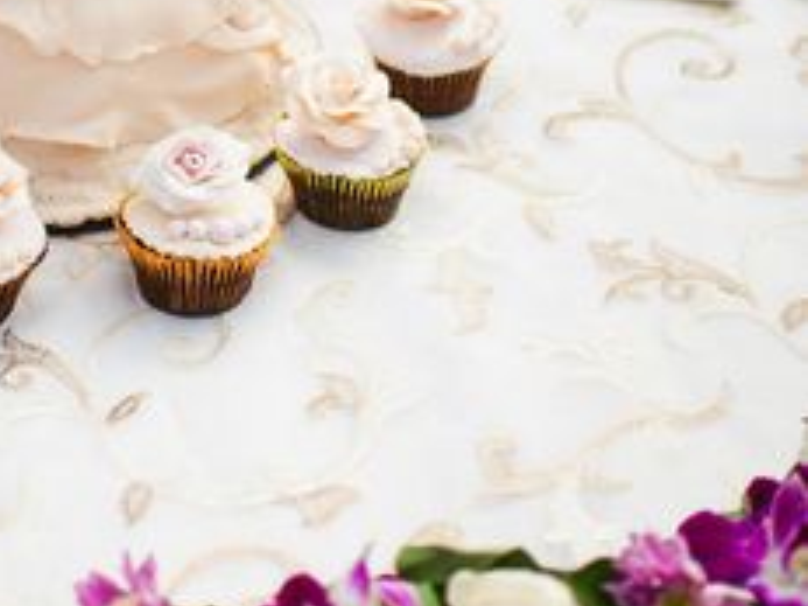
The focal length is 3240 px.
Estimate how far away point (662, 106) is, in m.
1.470
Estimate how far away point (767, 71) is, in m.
1.495
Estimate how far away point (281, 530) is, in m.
1.257
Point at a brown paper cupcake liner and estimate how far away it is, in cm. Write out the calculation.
Pixel: (190, 278)
Edge pixels: (134, 271), (253, 281)
Apparent size = sqrt((253 - 134)^2 + (281 - 271)^2) = 119 px
Physical size ≈ 5.0 cm
Depth = focal length * physical size / apparent size = 3240 * 5.0 / 119 = 136.1 cm
